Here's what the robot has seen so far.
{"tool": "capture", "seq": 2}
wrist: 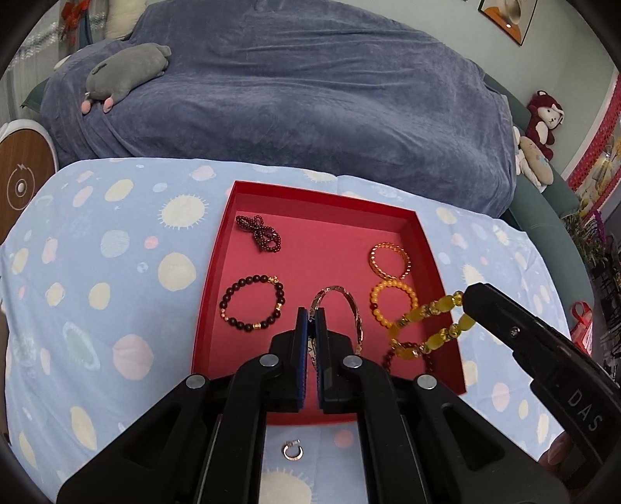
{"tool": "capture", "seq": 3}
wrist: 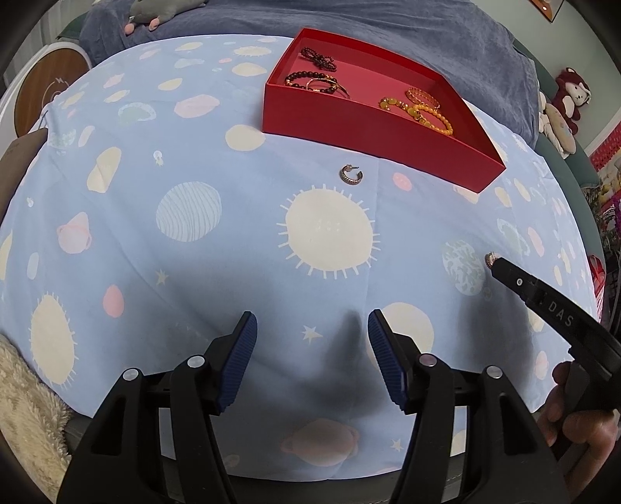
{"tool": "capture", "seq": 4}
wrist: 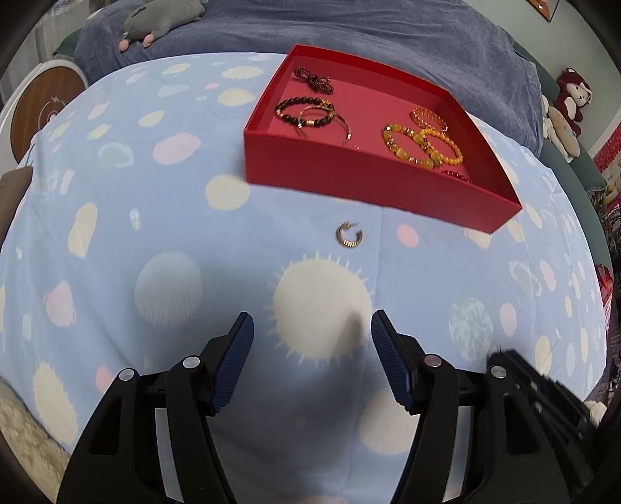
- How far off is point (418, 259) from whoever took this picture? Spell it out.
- sixteen centimetres
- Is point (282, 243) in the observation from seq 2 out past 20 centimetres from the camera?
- yep
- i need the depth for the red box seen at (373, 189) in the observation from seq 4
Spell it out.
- seventeen centimetres
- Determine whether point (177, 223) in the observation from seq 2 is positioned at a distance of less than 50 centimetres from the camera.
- yep
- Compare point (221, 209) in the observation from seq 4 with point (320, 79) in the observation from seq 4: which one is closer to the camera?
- point (221, 209) in the observation from seq 4
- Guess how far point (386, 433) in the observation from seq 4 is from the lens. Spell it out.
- eleven centimetres
